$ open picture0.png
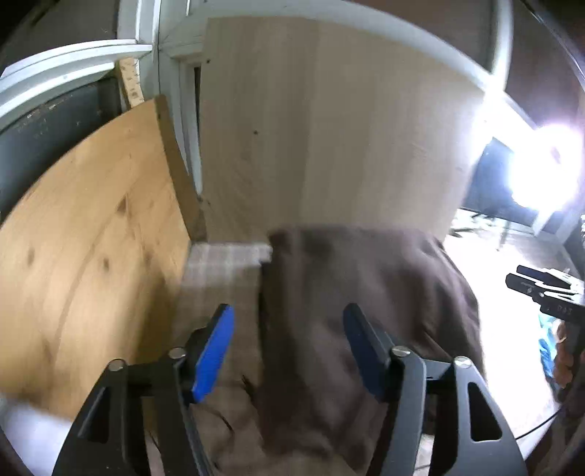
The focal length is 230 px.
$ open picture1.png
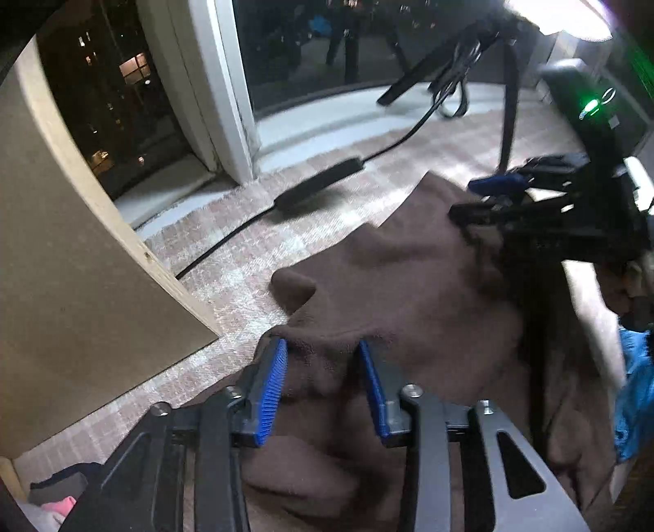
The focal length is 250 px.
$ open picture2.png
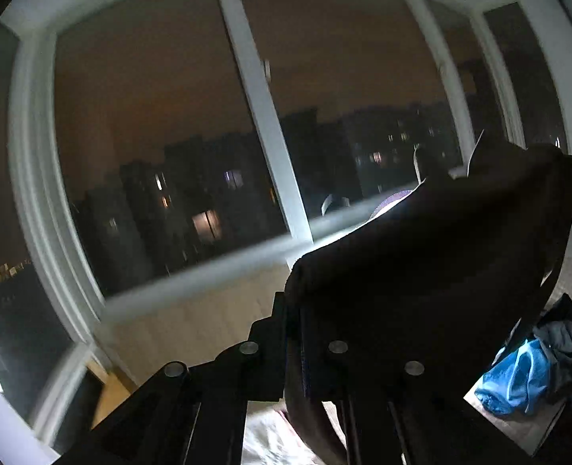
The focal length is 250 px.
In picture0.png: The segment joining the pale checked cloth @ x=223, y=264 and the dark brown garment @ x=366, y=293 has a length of 267 mm.
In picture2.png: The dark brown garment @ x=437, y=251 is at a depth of 128 mm.
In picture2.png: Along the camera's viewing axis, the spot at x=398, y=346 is 101 mm out.
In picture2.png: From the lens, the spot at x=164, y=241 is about 636 mm away.
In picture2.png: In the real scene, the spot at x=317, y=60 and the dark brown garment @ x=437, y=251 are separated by 792 mm, point to point.
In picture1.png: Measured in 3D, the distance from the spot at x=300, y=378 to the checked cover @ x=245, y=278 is 108 mm.
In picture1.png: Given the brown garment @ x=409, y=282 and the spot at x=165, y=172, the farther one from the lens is the spot at x=165, y=172.
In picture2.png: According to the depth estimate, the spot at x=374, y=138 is 745 mm from the camera.
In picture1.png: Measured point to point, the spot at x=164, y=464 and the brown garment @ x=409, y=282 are 160 mm apart.
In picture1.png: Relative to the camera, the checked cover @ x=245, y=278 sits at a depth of 205 mm.
